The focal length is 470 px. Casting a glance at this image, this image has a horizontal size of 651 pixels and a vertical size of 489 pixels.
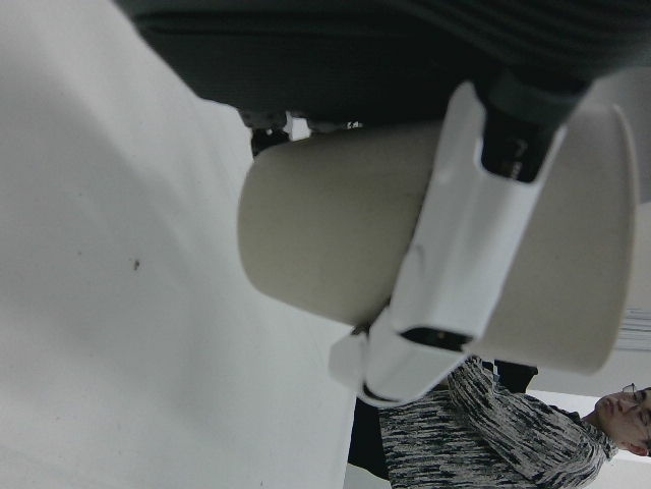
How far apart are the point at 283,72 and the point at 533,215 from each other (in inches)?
2.22

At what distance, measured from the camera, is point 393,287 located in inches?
4.16

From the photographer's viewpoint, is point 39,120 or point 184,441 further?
point 184,441

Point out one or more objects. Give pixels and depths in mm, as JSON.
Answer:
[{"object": "beige cup", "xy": [337, 254], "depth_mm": 110}]

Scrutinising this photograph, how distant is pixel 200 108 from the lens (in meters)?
0.386

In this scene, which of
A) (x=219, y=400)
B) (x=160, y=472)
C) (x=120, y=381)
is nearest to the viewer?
(x=120, y=381)

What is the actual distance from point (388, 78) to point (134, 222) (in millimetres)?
263

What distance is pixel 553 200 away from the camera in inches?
3.67

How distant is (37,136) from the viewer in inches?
9.18

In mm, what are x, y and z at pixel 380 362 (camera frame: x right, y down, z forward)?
(12, 26, 102)

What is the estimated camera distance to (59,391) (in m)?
0.256

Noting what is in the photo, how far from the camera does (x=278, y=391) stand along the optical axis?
619mm

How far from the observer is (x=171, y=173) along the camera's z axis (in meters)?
0.348

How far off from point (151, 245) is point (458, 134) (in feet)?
0.955

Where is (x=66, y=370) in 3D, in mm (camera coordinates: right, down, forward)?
(-145, 71, 261)

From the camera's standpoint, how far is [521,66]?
67 mm

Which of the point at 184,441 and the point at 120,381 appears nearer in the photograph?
the point at 120,381

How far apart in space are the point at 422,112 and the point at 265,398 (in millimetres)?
528
